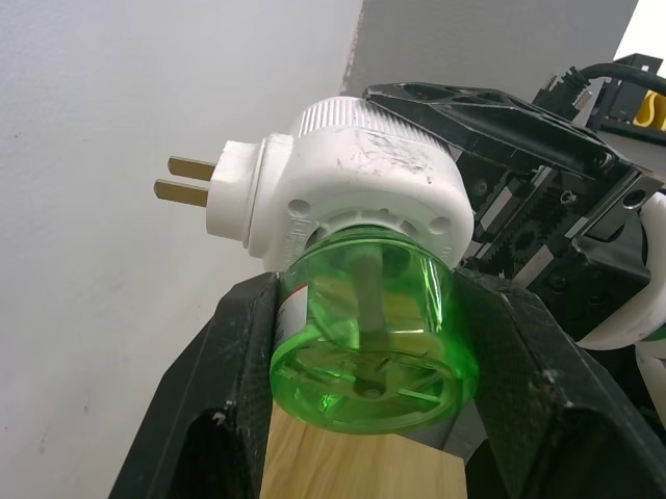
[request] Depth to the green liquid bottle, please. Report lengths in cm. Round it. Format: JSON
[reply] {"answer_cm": 7}
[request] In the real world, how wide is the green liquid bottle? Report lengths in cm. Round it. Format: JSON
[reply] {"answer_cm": 4}
